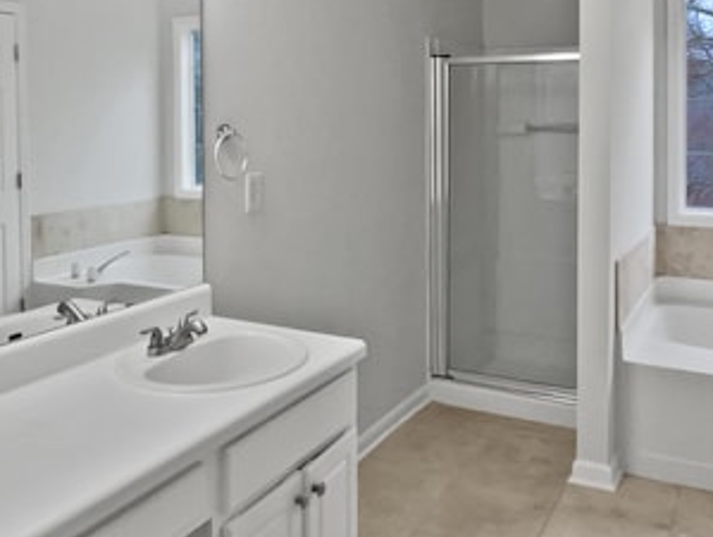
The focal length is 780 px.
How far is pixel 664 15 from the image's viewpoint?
3.79 meters

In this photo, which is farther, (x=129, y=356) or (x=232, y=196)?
(x=232, y=196)

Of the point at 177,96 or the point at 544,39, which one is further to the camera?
the point at 544,39

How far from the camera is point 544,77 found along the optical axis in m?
3.66

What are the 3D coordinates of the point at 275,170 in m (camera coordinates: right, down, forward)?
(-0.27, -0.34, 2.67)

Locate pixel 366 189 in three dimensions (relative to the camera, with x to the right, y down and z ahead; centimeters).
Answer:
(5, -34, 323)

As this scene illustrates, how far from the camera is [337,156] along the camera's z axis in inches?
119

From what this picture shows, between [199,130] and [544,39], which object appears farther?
[544,39]

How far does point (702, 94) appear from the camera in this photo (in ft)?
12.6

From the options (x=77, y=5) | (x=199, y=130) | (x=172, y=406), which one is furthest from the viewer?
(x=199, y=130)

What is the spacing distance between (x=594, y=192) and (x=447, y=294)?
118 centimetres

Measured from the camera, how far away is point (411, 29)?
3472 millimetres

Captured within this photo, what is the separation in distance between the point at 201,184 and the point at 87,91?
19.1 inches

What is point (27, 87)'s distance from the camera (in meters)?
1.83

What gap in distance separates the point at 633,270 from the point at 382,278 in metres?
1.09

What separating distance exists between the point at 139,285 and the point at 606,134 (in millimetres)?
1749

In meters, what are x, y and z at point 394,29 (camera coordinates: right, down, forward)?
(0.17, -1.05, 3.34)

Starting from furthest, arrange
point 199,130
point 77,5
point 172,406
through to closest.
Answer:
1. point 199,130
2. point 77,5
3. point 172,406

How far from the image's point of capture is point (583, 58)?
2817mm

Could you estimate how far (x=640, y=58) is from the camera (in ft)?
11.1

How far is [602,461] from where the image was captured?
3.01m

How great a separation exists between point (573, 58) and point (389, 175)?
39.3 inches

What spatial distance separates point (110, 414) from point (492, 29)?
10.8 feet
